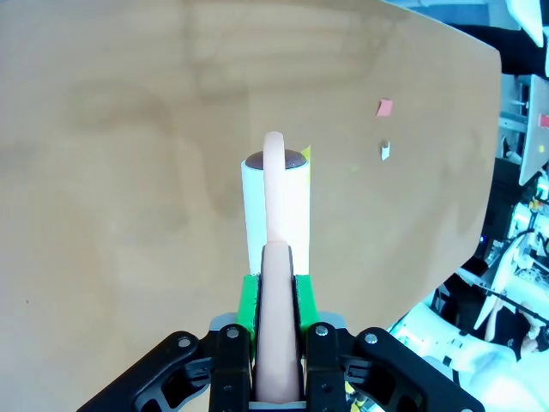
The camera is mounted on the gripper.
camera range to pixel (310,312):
4.7 inches
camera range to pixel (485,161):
25.9 inches
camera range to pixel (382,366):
3.6 inches
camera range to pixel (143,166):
9.5 inches
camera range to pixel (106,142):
8.6 inches
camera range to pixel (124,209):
9.5 inches
